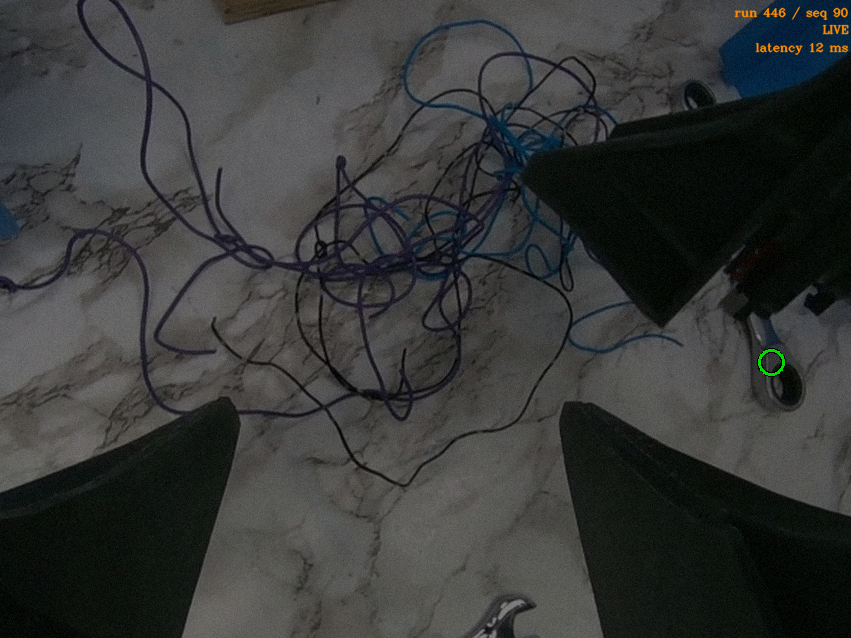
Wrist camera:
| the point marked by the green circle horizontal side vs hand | right |
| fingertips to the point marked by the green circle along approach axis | 0.143 metres |
